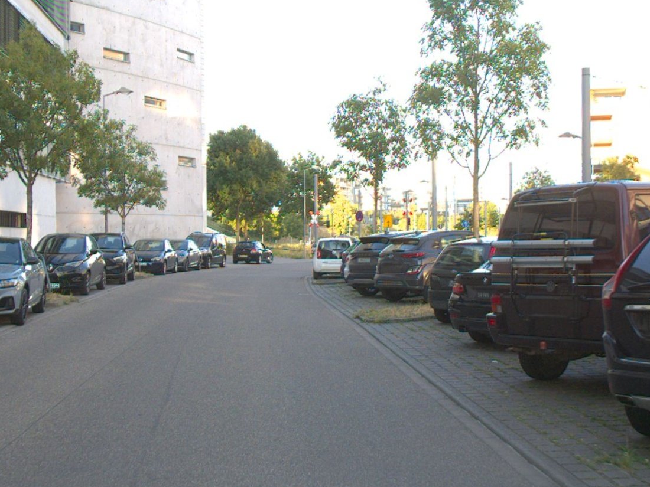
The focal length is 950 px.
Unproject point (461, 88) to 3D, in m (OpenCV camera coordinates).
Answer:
(2.66, -2.89, 18.84)

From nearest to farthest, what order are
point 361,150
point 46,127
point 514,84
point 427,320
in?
point 427,320, point 514,84, point 46,127, point 361,150

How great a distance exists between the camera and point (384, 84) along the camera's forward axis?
114ft

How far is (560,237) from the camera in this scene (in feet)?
30.6

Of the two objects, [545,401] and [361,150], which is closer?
[545,401]

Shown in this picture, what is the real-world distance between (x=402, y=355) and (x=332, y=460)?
20.3 ft

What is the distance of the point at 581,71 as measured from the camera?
3118 cm

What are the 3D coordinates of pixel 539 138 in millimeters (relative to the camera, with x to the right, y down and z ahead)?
(4403, -2064, 19833)

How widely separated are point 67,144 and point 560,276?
44.3 ft

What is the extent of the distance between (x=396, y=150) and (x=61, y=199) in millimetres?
22192

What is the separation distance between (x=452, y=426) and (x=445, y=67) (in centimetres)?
1355

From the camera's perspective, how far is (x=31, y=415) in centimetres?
795

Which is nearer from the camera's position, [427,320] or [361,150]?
[427,320]

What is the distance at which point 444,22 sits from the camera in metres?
20.7

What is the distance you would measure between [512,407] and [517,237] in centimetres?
176

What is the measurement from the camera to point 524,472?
655cm

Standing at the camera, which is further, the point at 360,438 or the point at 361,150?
the point at 361,150

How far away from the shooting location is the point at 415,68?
20444 millimetres

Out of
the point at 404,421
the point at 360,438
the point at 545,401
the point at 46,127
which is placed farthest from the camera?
the point at 46,127

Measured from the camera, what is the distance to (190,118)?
195ft

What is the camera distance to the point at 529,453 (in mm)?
7179

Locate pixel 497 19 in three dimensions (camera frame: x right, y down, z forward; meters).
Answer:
(3.59, -4.44, 20.08)

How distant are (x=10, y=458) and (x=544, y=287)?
5355 mm
